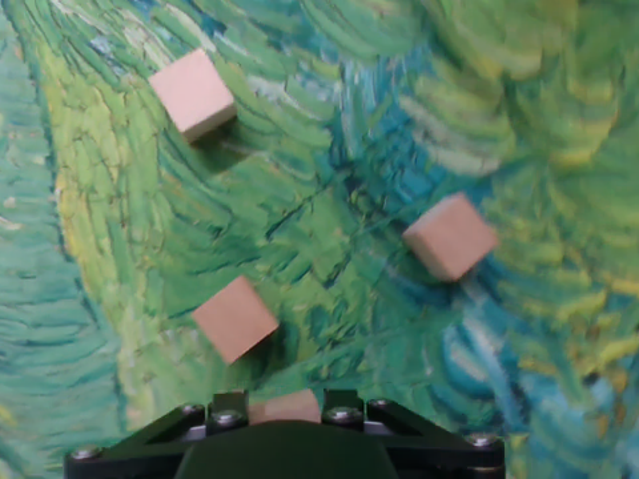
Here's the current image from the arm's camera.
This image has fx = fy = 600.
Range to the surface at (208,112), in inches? 11.0 inches
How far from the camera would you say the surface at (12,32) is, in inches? 11.8 inches
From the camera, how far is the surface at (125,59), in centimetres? 30.7 centimetres
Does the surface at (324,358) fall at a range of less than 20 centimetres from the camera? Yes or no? no
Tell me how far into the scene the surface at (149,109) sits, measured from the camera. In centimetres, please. 30.7 centimetres
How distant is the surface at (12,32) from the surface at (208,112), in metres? 0.115 metres
